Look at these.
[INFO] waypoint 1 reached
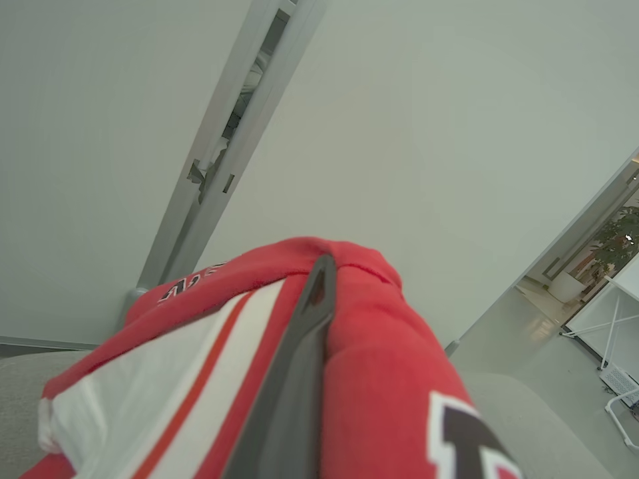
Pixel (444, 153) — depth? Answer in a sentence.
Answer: It's about 65.9 centimeters away.
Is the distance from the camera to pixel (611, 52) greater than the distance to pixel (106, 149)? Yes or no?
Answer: Yes.
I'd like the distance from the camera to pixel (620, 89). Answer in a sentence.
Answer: That's 71.5 centimeters.
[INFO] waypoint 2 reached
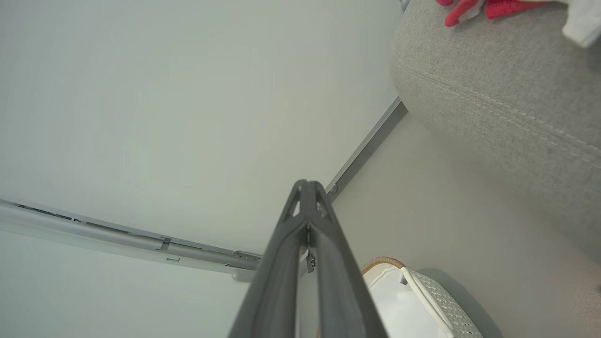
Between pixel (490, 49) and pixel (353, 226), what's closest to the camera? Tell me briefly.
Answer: Pixel (490, 49), by the look of it.
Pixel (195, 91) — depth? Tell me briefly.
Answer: Looks like 55.5 centimeters.
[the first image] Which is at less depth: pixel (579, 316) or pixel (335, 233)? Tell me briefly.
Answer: Pixel (335, 233), I think.
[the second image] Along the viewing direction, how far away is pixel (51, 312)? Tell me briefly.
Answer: 47.8 centimeters, roughly.
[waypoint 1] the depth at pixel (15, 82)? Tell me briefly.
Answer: Approximately 38.0 centimeters.
